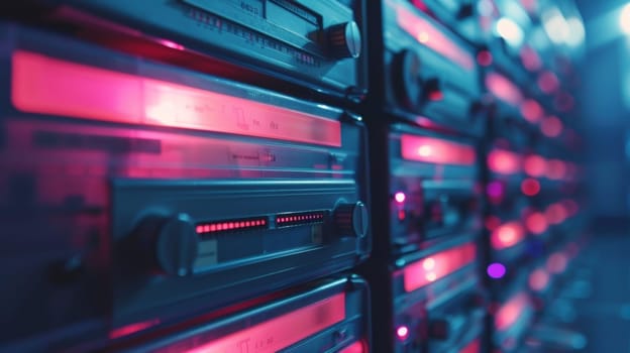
I need to know which of the control dial at (171, 243) and the row of red leds at (230, 225) is farther from the camera. Answer: The row of red leds.
Please tell me the depth of pixel (53, 207) as seen from the camera. Answer: 11.1 inches.
Can you tell how far the horizontal light bar at (153, 102) is from the camera? Answer: 13.2 inches.
Find the depth of pixel (128, 226). Answer: 12.1 inches.
What depth does the camera see pixel (111, 192) at? Answer: 11.9 inches.
Give me the depth of pixel (54, 129). Answer: 11.2 inches.
